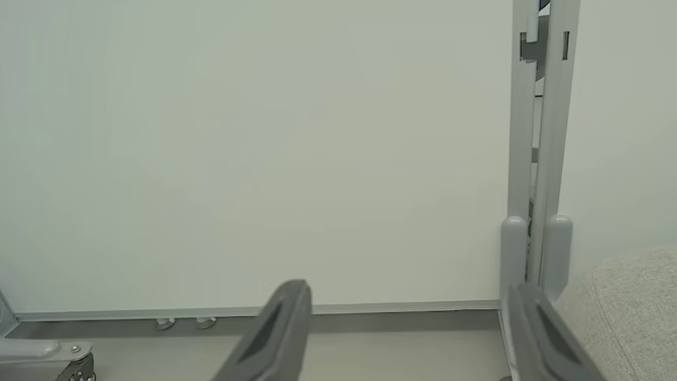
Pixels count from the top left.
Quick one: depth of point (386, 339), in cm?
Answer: 86.8 cm
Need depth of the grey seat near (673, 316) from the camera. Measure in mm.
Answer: 335 mm
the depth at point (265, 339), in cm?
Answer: 9.4 cm
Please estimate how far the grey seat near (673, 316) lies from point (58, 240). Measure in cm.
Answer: 93.4 cm
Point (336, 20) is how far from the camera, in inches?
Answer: 27.1 in
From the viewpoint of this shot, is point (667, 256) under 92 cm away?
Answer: yep
